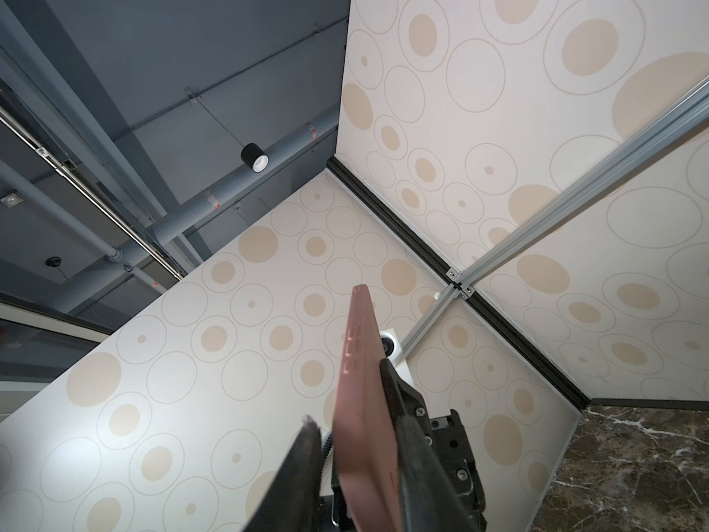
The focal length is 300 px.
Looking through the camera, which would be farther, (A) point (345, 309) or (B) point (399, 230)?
(B) point (399, 230)

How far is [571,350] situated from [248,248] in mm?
852

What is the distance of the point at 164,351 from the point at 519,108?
848 mm

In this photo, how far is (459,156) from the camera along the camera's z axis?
0.605 m

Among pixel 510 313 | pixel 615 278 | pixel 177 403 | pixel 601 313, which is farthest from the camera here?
pixel 510 313

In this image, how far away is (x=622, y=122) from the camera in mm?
390

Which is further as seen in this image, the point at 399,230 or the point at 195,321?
the point at 399,230

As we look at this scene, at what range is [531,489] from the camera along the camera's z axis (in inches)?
27.87

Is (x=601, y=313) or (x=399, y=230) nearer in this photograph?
(x=601, y=313)

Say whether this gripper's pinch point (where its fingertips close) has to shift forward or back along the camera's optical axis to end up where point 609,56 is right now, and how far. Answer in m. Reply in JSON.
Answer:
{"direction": "forward", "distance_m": 0.267}

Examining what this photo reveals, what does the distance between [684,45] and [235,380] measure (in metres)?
0.875

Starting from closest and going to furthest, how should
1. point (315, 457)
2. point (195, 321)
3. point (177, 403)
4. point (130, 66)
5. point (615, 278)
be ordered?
point (315, 457) → point (615, 278) → point (177, 403) → point (195, 321) → point (130, 66)

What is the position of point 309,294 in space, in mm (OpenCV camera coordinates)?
(-119, 70, 790)

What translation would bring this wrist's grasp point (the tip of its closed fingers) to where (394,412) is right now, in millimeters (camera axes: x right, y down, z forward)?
(22, 32, 85)

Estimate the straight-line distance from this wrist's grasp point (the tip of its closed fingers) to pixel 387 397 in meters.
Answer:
0.089

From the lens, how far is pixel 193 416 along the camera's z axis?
65.9cm

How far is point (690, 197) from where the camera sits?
39.1cm

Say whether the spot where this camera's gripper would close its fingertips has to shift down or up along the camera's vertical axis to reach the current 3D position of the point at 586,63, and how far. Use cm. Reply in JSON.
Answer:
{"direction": "up", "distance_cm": 29.6}

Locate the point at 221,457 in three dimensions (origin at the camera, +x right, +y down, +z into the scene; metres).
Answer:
(-0.284, 0.382, 0.642)

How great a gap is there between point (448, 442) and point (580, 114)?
457 millimetres

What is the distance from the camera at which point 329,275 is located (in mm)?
817

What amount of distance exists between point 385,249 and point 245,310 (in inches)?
16.18

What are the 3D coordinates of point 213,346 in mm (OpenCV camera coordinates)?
(-334, 177, 713)

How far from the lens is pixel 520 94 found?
1.498 feet

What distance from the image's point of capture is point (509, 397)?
776 mm

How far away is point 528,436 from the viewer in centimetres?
74.9

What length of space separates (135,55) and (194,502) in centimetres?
266.1
